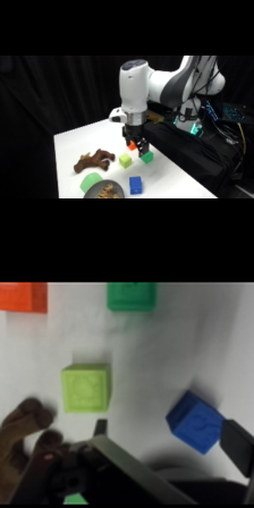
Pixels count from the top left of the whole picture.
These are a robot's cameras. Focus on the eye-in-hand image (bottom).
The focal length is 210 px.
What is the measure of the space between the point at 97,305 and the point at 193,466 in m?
0.29

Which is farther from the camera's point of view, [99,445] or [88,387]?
[88,387]

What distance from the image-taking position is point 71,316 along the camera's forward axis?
29.9cm

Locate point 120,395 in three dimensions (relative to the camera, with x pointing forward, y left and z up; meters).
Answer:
(0.319, 0.009, -0.023)

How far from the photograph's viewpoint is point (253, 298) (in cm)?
29.4

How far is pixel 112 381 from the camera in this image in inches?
12.26

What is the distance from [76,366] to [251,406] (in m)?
0.26

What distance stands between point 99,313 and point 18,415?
0.605ft

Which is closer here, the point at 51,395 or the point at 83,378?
the point at 83,378

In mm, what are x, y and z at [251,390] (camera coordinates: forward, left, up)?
(317, -182, -15)

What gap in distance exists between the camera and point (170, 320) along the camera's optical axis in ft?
0.98

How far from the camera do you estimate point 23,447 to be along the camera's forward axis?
335 mm

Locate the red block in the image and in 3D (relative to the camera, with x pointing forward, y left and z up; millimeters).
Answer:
(14, 295), at (246, 127, 97)

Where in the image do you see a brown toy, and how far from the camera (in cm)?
(13, 452), 30.5 cm

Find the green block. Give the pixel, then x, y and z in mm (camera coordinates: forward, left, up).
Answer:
(133, 295), at (246, -7, 96)

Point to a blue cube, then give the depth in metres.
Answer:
(198, 422), 0.271 metres

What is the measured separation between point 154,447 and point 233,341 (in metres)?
0.19

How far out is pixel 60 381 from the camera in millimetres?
315

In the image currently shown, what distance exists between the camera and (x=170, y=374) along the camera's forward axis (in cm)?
31.2

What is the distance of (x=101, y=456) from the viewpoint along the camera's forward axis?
0.10 m

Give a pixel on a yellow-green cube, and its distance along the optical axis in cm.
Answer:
(87, 387), 26.7 cm

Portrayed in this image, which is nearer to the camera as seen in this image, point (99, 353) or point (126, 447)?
point (99, 353)
